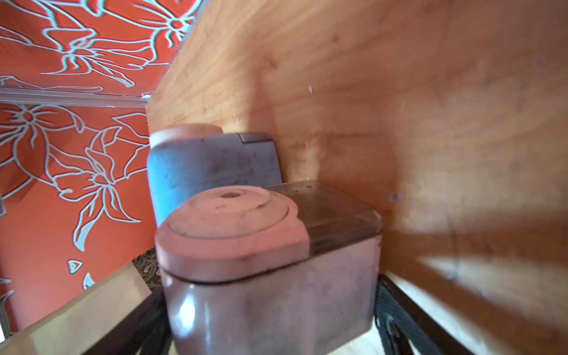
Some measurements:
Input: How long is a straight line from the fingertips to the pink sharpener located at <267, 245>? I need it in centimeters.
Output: 4 cm
